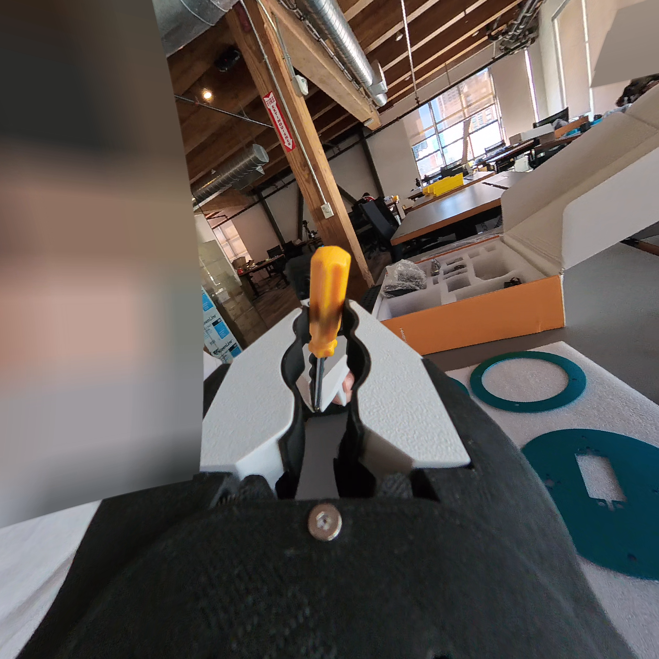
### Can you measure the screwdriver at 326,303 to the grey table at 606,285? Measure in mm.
567

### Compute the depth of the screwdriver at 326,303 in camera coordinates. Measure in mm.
130

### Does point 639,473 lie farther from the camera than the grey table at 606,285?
No.

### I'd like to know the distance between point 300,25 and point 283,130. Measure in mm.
1753

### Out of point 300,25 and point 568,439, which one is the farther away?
point 300,25

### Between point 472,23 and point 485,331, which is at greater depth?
point 472,23

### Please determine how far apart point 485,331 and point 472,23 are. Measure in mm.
7480

